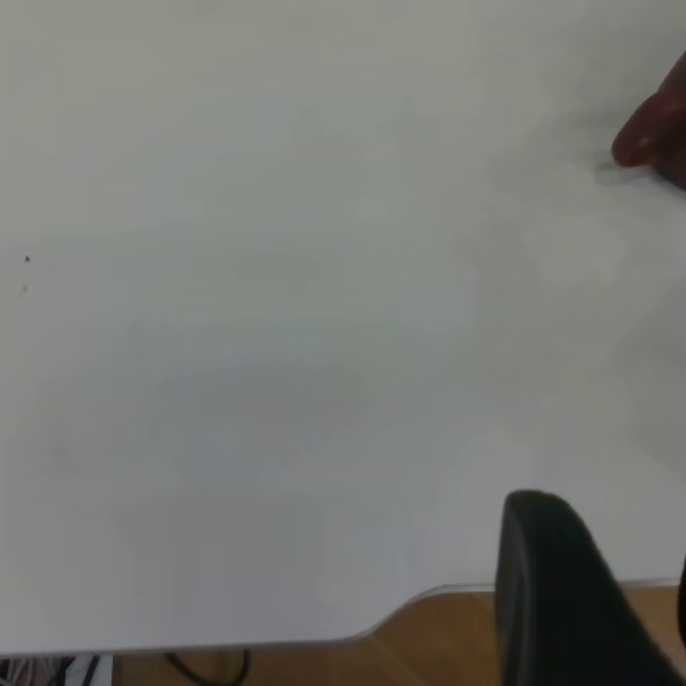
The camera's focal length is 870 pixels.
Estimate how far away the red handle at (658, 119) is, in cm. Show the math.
Actual span ≈ 5.7 cm
Edge pixels: (621, 164), (683, 91)
Apparent span = √((683 - 621)² + (164 - 91)²) = 96 px
Depth = focal length × actual span / apparent span = 870 × 5.7 / 96 = 51.7 cm
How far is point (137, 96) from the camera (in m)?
0.609
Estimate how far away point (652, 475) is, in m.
0.497
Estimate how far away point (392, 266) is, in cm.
55.3
